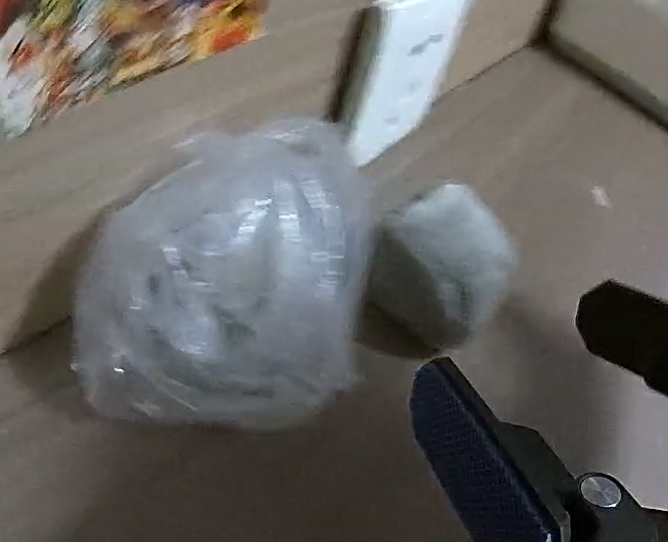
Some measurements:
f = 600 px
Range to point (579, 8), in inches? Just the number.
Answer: 16.1
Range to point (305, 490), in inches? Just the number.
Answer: 6.6
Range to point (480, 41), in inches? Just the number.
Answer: 13.1
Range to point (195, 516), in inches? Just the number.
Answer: 6.0
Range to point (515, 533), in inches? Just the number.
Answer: 3.2
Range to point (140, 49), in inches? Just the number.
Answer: 5.1
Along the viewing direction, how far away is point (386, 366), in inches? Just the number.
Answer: 8.0
